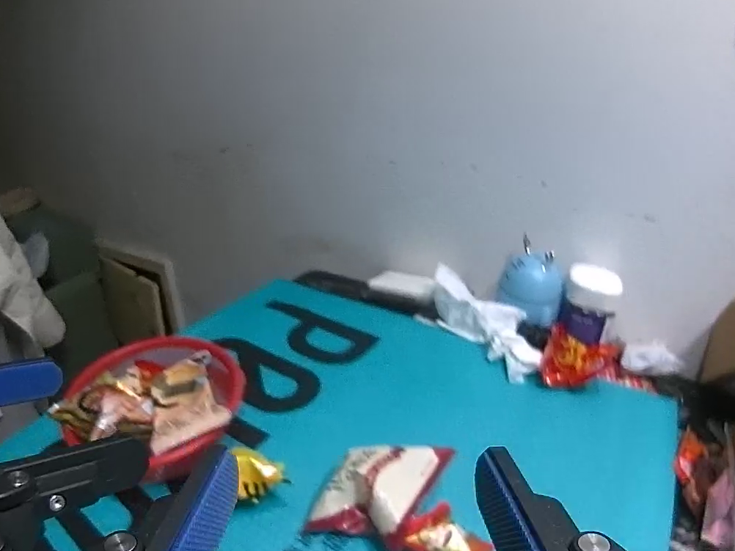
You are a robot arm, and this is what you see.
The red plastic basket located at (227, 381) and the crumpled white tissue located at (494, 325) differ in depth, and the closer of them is the red plastic basket.
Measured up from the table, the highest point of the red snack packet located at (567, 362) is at 4 cm.
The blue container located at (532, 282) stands 10 cm high.
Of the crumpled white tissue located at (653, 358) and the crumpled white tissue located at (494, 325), the crumpled white tissue located at (494, 325) is taller.
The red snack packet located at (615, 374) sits 48 cm from the camera.
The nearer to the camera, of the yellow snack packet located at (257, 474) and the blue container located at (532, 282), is the yellow snack packet.
